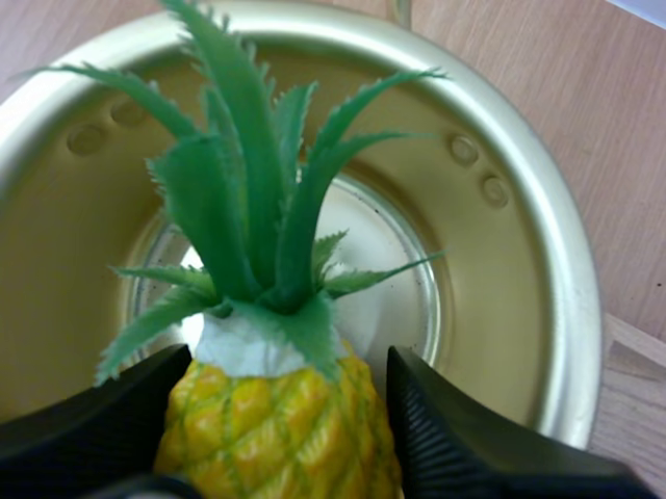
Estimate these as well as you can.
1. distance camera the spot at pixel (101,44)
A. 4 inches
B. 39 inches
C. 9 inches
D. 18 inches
A. 4 inches
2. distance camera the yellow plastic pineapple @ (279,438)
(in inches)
3 inches
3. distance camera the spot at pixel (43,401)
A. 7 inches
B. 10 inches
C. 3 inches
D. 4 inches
D. 4 inches
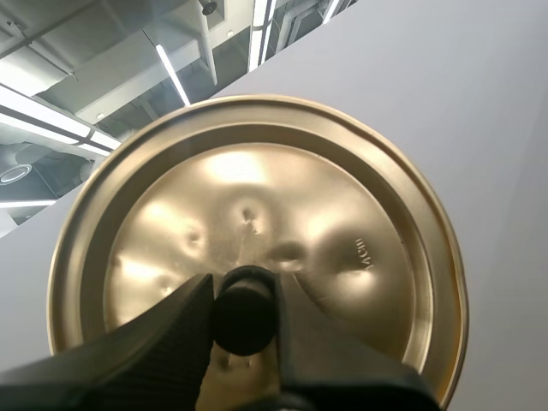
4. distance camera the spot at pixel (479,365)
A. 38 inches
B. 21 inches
B. 21 inches
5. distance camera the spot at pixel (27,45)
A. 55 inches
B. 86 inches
A. 55 inches
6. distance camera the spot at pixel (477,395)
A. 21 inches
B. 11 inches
A. 21 inches
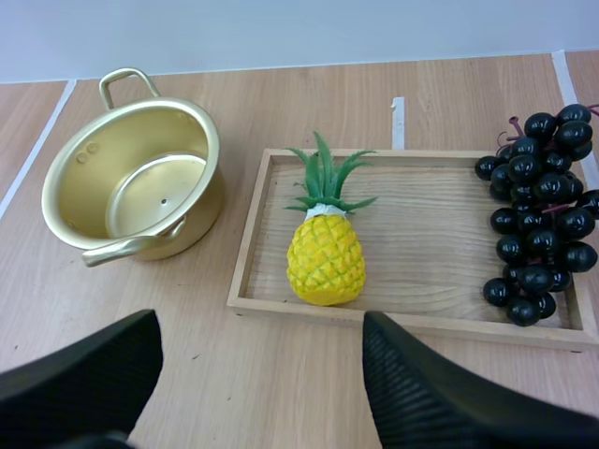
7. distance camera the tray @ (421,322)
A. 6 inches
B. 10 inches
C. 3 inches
B. 10 inches
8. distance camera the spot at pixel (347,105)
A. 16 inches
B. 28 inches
A. 16 inches
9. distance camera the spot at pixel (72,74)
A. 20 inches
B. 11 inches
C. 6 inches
A. 20 inches
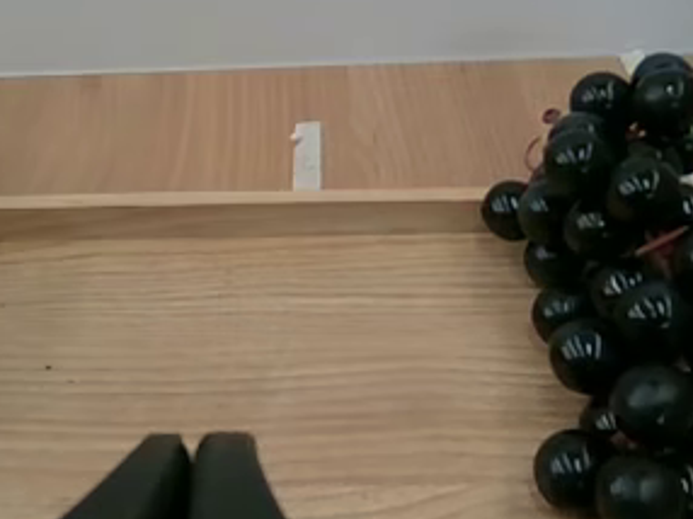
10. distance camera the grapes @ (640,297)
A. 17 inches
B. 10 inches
B. 10 inches
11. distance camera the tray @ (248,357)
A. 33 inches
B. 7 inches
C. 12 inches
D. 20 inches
C. 12 inches
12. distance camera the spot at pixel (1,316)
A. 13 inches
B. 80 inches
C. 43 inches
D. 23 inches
A. 13 inches
